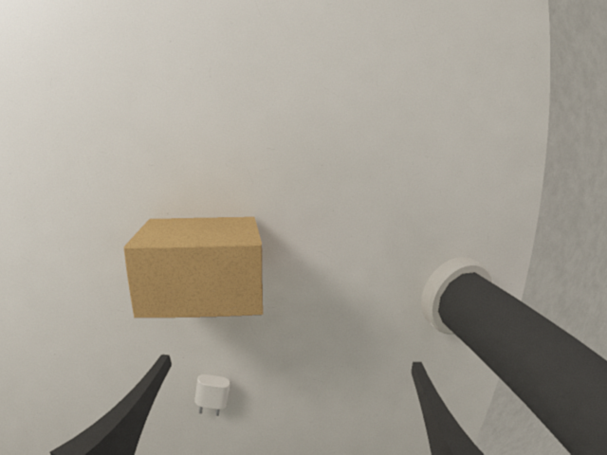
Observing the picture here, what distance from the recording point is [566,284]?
162.0cm

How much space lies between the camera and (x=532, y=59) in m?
0.334

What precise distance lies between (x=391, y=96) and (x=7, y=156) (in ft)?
1.222

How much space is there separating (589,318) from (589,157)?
1076 mm

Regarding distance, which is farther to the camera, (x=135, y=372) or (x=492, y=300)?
(x=135, y=372)

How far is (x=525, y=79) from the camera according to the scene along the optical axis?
338 mm

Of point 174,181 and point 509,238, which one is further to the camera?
point 509,238

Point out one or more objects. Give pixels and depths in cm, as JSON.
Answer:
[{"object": "plug", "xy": [211, 392], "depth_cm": 34.0}, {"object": "box", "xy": [195, 267], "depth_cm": 23.7}]

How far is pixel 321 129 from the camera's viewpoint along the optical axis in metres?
0.313

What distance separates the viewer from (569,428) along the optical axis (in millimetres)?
164

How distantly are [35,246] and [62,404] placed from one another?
19.7cm

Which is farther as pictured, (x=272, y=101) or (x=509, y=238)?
(x=509, y=238)

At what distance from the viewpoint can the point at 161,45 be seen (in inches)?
10.56

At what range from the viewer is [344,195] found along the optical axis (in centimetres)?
33.3

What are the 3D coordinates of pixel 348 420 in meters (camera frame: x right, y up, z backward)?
(0.054, -0.242, -0.408)

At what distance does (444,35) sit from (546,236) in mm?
1599

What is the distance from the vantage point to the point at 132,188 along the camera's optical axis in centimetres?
29.4

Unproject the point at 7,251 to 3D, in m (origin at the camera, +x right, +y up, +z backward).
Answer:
(-0.300, -0.024, -0.280)
